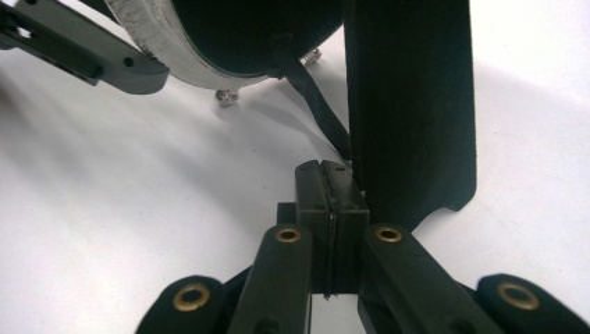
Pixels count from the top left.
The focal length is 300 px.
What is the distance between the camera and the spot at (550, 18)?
About 0.213 m
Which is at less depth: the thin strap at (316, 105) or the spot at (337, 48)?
The thin strap at (316, 105)
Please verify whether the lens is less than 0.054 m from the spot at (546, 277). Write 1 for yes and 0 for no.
0
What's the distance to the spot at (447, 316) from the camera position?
About 0.046 m
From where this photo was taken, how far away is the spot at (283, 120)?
About 0.158 m
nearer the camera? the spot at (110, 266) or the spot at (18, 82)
The spot at (110, 266)
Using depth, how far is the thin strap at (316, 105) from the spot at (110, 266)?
About 0.108 m
